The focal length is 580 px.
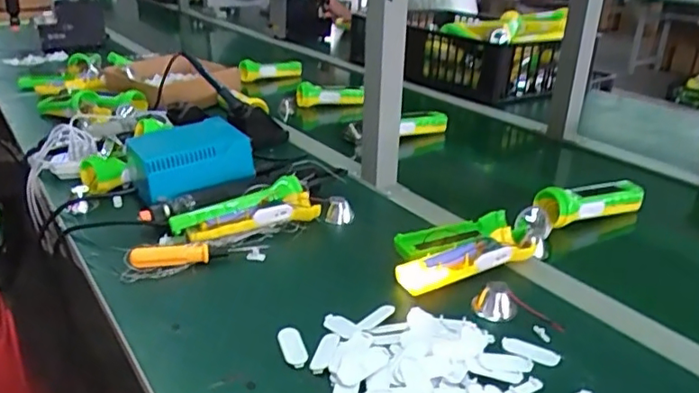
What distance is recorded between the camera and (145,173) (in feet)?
2.41

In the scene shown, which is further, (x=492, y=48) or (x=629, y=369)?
(x=492, y=48)

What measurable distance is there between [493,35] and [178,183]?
950 mm

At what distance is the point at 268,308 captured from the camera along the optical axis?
1.919 ft

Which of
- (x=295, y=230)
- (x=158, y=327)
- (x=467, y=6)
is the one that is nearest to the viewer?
(x=158, y=327)

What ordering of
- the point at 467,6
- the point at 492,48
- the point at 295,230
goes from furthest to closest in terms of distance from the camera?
the point at 467,6 → the point at 492,48 → the point at 295,230

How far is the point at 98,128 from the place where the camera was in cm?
101.3

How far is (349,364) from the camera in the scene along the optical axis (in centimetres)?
49.0

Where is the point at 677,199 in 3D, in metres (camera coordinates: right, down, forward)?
(0.561, 0.005, 0.984)

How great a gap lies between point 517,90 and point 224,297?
3.538 feet

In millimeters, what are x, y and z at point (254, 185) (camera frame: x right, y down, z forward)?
(-127, -15, 772)

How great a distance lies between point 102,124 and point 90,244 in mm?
406

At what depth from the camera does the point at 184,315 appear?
0.57 metres

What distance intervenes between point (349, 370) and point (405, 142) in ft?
2.46

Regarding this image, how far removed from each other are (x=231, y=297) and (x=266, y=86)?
0.96 metres

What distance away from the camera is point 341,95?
1335mm

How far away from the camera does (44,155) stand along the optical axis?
2.942ft

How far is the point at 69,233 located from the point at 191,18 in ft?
7.46

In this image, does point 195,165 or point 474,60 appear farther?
point 474,60

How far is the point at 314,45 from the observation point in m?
2.01

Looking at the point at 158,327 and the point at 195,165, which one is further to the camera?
the point at 195,165

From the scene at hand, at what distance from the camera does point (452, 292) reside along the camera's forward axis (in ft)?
2.08

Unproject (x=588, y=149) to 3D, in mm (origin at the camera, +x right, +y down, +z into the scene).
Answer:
(471, -93, 1134)
